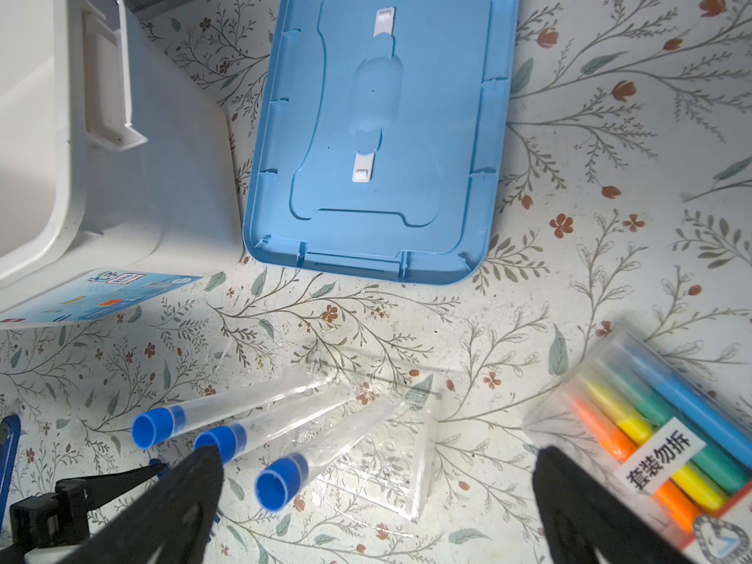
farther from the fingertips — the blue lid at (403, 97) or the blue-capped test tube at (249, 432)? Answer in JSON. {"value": "blue lid"}
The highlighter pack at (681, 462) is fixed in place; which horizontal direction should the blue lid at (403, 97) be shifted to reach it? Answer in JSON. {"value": "right"}
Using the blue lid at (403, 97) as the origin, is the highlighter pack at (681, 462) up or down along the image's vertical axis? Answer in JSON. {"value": "down"}
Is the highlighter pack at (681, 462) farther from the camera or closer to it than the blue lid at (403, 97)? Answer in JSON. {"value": "closer"}
